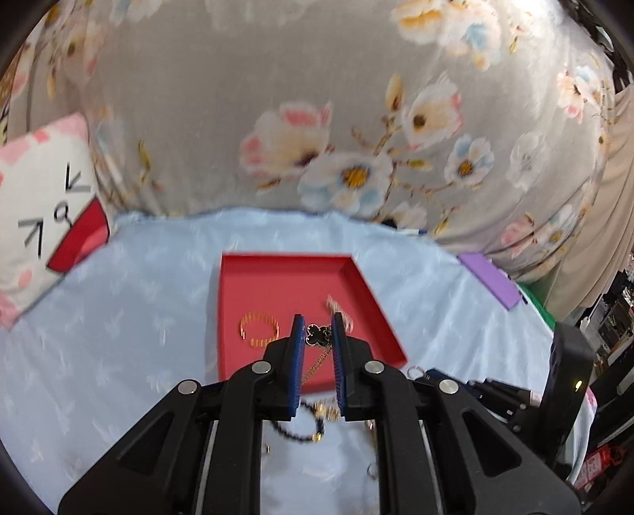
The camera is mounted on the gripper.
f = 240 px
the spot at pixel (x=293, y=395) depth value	6.6 cm
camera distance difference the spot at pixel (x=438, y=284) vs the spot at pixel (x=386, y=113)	12.1 cm
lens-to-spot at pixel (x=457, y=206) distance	62.6 cm
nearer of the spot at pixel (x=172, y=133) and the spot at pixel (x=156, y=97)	the spot at pixel (x=156, y=97)
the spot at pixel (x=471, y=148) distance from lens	49.0 cm
